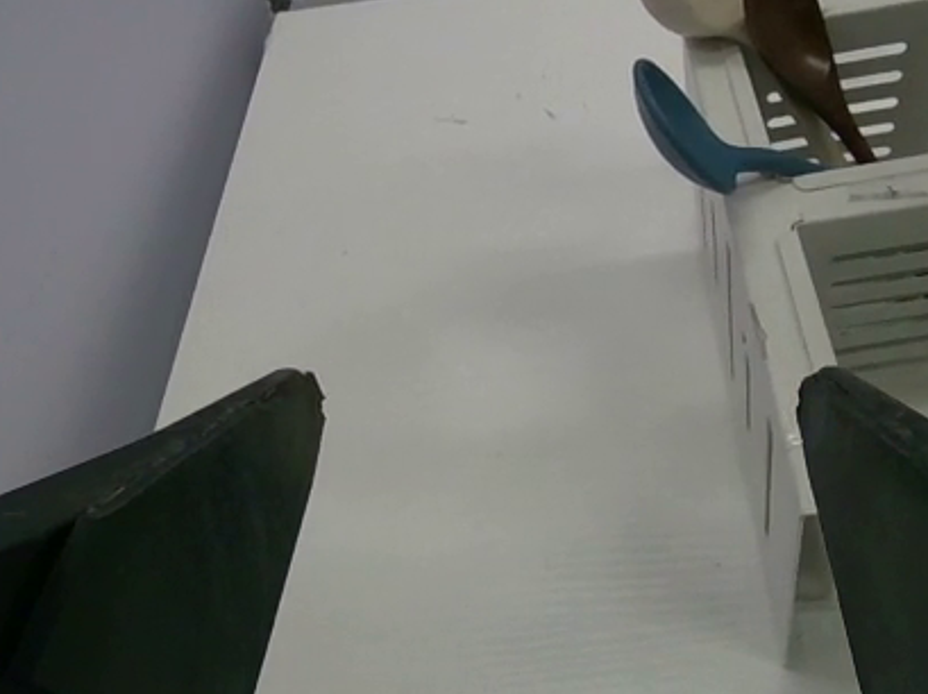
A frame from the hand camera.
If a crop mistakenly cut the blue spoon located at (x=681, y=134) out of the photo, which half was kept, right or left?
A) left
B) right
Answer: A
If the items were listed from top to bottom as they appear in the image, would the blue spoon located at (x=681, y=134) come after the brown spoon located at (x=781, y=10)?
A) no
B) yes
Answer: B
